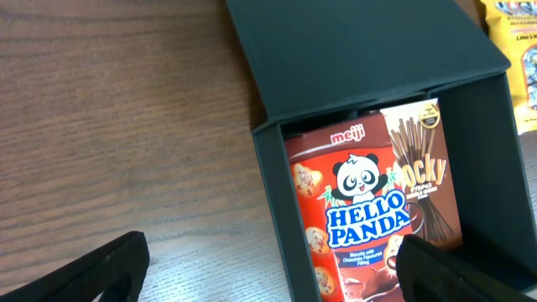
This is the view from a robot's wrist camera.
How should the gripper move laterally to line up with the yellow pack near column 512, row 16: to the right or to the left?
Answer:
right
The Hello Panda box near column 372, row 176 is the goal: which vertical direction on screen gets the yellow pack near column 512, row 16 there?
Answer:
down
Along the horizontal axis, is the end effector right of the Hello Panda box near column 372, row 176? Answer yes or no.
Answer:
no
